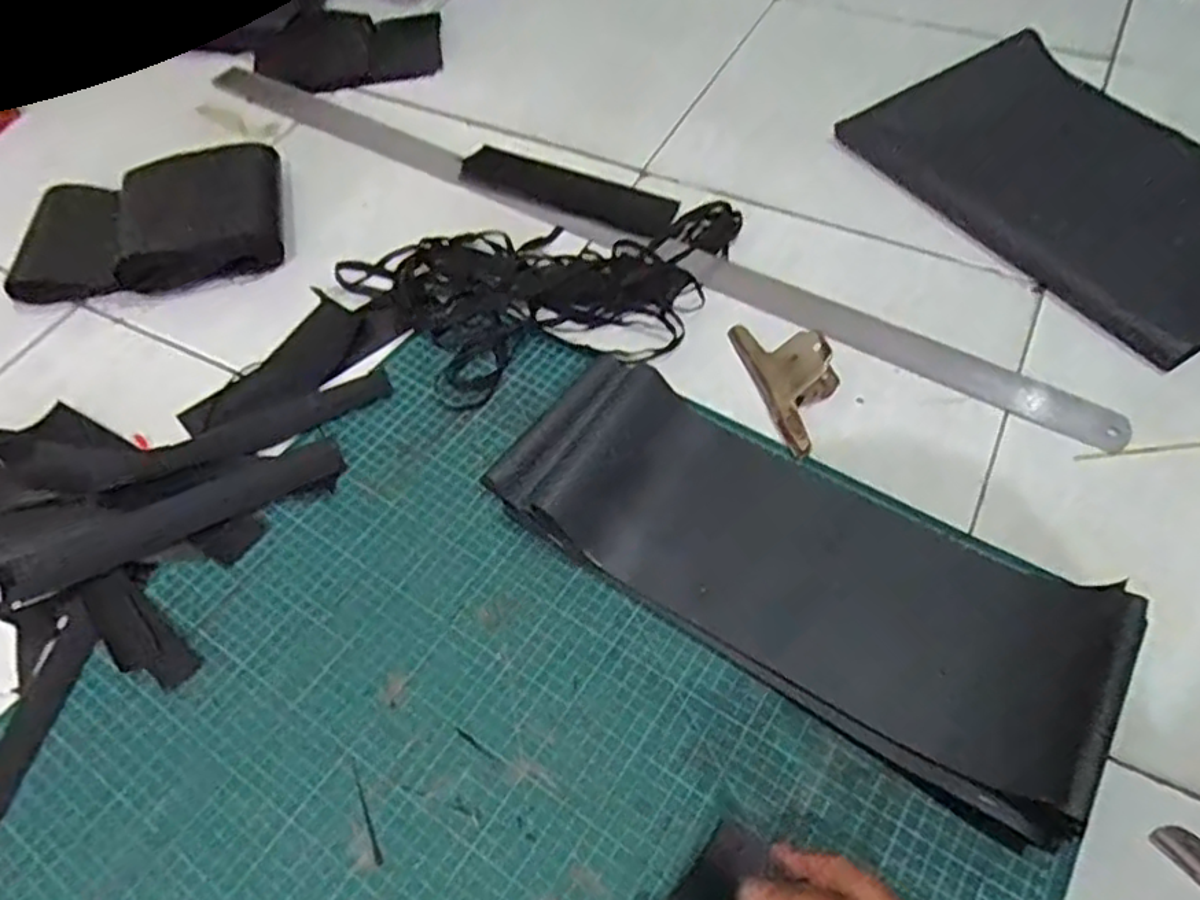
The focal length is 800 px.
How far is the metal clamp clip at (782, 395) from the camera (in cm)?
64.5
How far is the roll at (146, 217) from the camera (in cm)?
77.6
